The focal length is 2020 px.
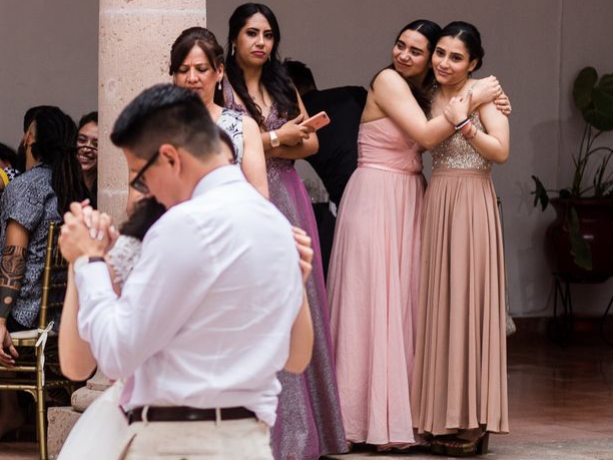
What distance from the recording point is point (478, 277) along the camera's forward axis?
7422mm

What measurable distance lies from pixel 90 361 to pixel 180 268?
1.42 ft

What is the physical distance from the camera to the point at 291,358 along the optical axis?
3672 millimetres

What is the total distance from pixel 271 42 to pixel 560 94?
7451 millimetres

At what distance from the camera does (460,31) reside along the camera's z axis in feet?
24.2

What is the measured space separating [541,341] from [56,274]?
21.9ft

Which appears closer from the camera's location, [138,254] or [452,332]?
[138,254]

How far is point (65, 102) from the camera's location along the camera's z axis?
12.1 metres

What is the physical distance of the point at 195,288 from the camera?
10.5 ft

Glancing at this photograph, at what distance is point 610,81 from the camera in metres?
14.0

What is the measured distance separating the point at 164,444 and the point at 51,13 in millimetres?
8896

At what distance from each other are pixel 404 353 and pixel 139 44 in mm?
1543

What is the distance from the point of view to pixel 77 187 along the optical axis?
8390 mm

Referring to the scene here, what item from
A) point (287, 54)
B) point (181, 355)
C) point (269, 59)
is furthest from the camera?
point (287, 54)

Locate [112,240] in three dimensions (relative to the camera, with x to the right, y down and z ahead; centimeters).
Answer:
(-34, 2, 350)

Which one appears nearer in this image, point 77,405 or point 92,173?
point 77,405

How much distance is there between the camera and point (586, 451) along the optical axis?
7870mm

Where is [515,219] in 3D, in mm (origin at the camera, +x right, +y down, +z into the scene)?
(1482, -71, 14355)

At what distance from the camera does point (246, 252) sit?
128 inches

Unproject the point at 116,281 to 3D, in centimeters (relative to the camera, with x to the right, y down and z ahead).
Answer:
(-34, 9, 364)

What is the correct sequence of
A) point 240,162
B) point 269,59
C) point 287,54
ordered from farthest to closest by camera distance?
point 287,54
point 269,59
point 240,162

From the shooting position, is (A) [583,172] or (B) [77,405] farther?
(A) [583,172]

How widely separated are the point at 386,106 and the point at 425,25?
1.11ft
